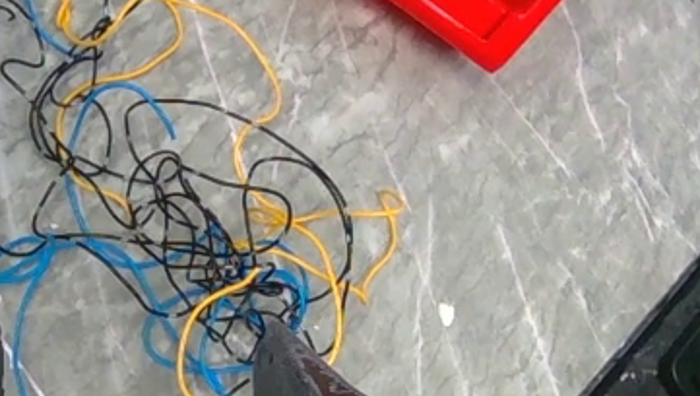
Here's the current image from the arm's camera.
From the lens, the spot at (520, 354) is about 16.4 inches away.
The distance from the camera to the spot at (353, 107) comes out to 16.1 inches.
The spot at (507, 103) has a depth from the camera of 18.2 inches.
Seen from the camera, of the spot at (427, 319) and the spot at (111, 99) the further one is the spot at (427, 319).
From the viewpoint of this photo, the spot at (351, 94) is 16.2 inches away.
The camera sees the spot at (388, 360) at a depth of 14.8 inches.
The distance separating the spot at (507, 103) and the spot at (111, 99) is roughly 8.5 inches.
